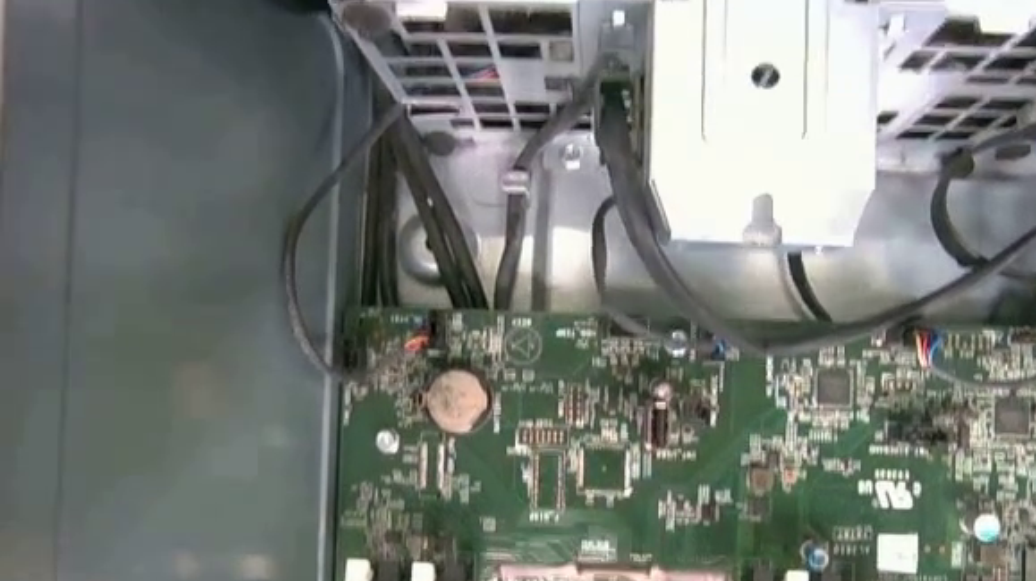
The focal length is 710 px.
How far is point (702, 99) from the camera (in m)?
0.15
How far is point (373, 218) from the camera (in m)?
0.25
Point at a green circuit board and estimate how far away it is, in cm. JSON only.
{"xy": [539, 442], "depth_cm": 23.3}
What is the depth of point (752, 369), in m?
0.23
